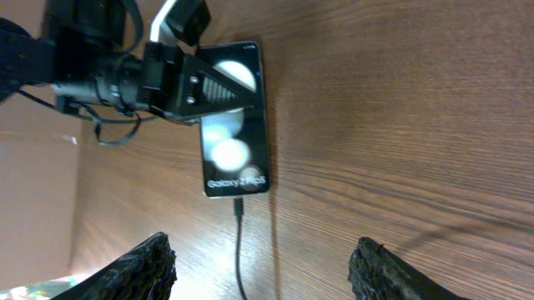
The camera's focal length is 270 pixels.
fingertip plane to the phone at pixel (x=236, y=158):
19 cm.
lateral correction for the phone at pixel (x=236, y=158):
Left.
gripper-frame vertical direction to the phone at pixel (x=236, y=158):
Down.
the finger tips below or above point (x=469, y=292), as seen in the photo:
Above.
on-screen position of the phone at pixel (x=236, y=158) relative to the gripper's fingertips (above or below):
Above.
